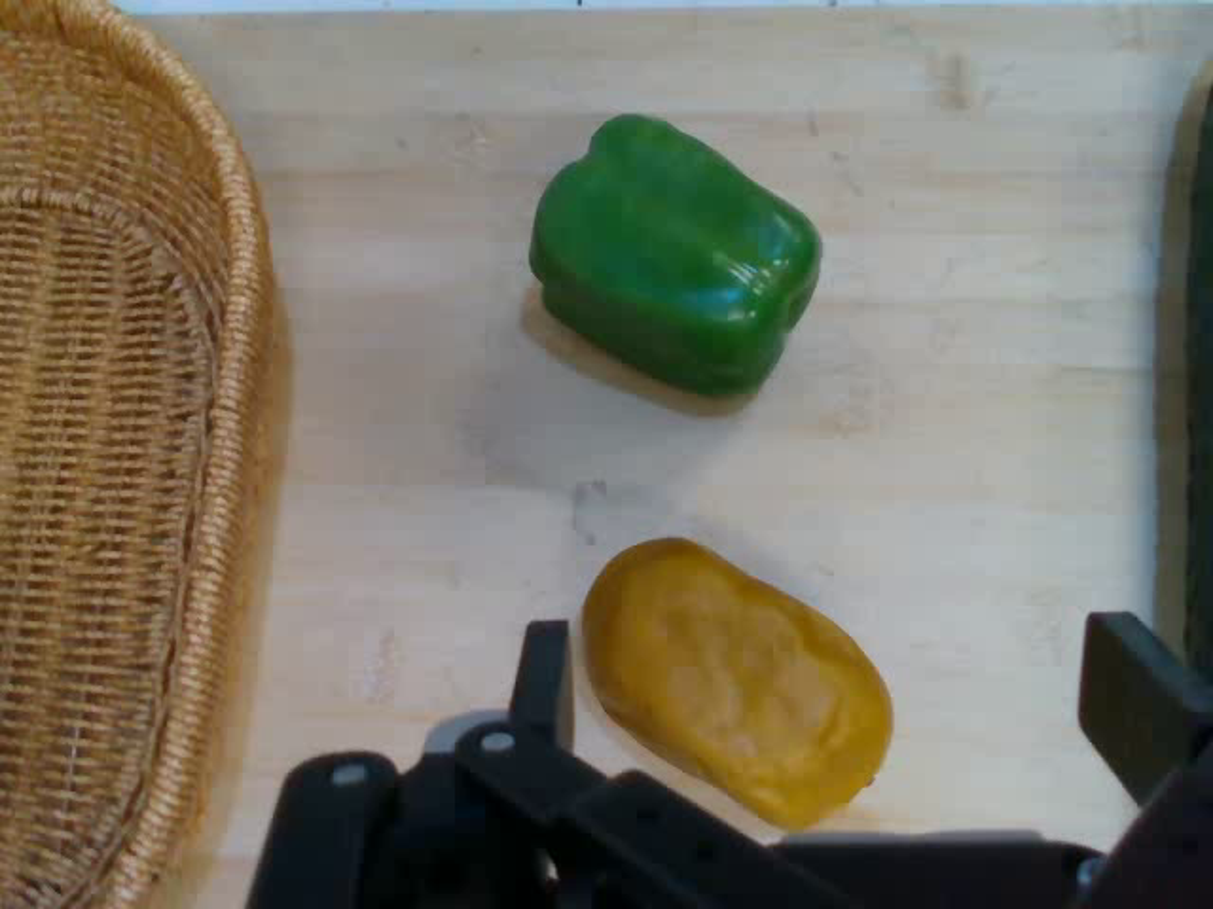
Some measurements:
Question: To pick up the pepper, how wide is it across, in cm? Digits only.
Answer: 8.6

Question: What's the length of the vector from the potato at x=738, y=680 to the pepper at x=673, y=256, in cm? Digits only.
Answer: 12.5

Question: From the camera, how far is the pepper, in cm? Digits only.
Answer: 34.0

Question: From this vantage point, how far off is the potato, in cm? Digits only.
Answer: 30.8

